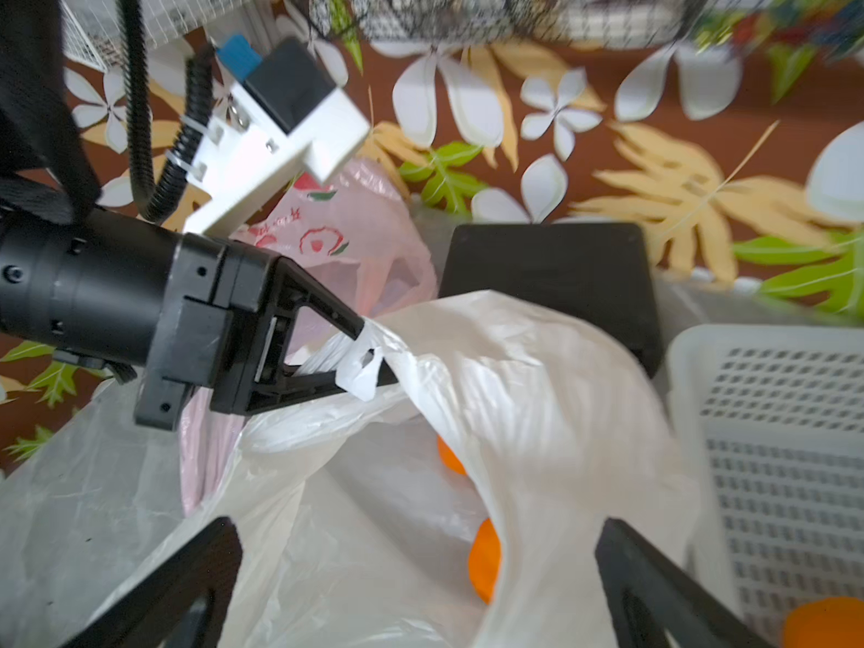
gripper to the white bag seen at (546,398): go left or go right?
right

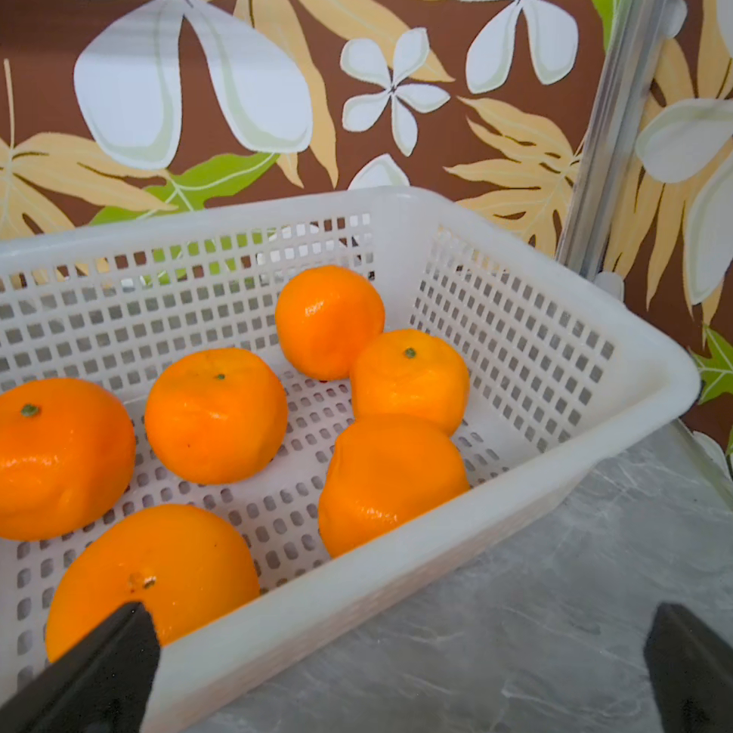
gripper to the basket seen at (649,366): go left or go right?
right

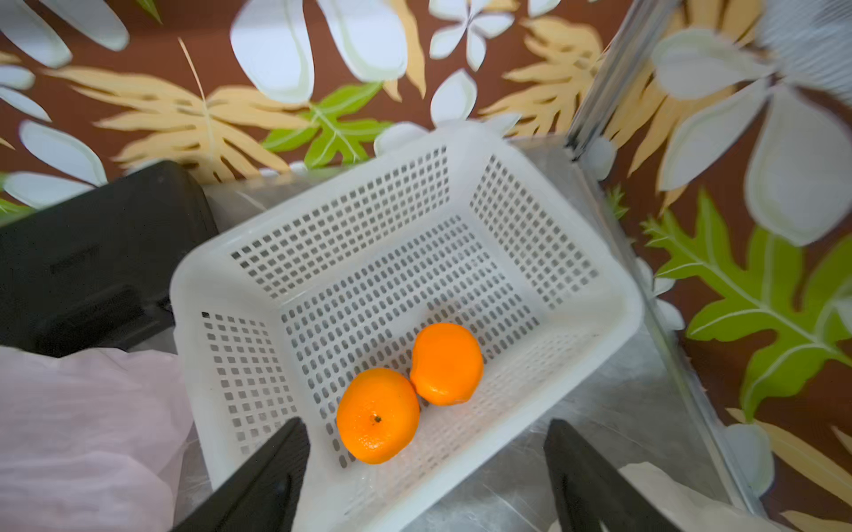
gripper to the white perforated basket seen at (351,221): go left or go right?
left

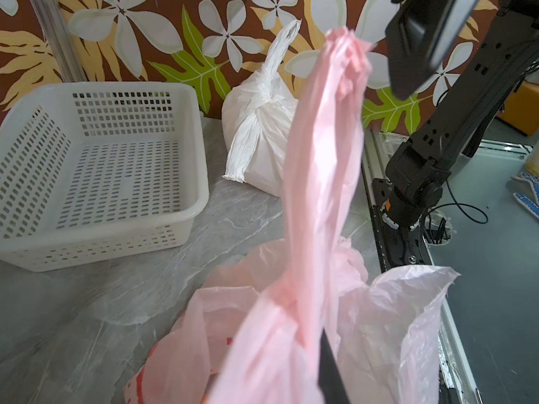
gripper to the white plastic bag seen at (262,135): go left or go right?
left

